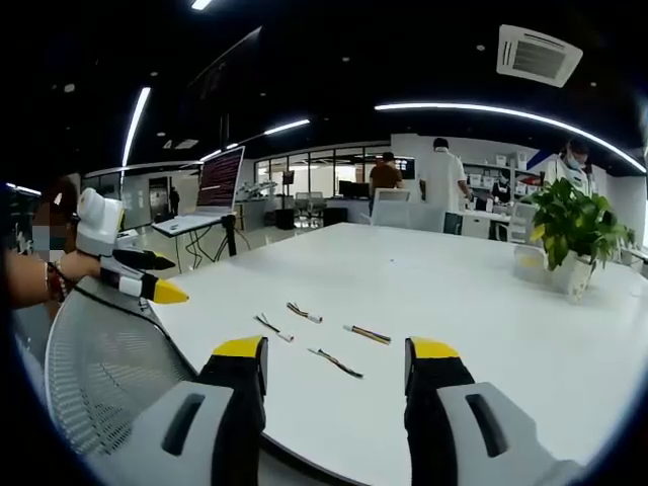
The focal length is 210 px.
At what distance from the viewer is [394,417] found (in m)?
0.17

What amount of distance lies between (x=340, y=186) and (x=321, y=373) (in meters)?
5.43

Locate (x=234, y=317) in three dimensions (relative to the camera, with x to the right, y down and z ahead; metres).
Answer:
(-0.183, 0.131, 0.359)

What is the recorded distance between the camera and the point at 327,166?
5.69m

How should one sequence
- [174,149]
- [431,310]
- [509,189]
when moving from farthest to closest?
[174,149] → [509,189] → [431,310]

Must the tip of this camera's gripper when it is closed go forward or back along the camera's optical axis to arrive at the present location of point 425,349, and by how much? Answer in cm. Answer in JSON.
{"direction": "back", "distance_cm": 4.2}

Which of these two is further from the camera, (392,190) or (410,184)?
(410,184)

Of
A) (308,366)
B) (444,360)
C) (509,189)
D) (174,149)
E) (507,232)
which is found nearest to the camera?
(444,360)

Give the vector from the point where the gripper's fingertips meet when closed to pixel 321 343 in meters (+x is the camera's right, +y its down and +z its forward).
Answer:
(-0.027, 0.090, 0.174)

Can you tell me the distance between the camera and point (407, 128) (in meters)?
4.96

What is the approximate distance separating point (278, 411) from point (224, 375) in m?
0.17

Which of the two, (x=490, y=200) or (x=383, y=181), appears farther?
(x=490, y=200)

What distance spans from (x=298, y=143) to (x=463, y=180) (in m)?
4.69

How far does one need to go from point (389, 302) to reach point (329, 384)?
23.6cm

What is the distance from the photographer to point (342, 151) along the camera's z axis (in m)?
5.54

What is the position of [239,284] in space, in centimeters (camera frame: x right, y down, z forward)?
(-23.2, 9.2, 50.0)

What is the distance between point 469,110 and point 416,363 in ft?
18.12

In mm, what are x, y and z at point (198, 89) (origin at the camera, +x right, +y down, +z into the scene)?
(-2102, -2500, 2197)

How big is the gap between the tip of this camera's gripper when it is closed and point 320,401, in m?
0.14

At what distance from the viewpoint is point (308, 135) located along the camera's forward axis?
17.823 feet

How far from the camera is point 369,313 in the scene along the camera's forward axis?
0.38 m

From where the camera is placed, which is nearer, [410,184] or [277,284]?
[277,284]

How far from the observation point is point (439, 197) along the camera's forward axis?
2.21 metres

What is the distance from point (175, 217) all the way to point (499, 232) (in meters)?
3.42

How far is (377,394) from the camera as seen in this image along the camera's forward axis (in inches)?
8.08

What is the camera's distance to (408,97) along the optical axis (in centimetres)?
322.8

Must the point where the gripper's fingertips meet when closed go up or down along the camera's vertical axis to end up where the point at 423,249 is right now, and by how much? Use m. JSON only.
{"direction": "up", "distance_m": 0.047}
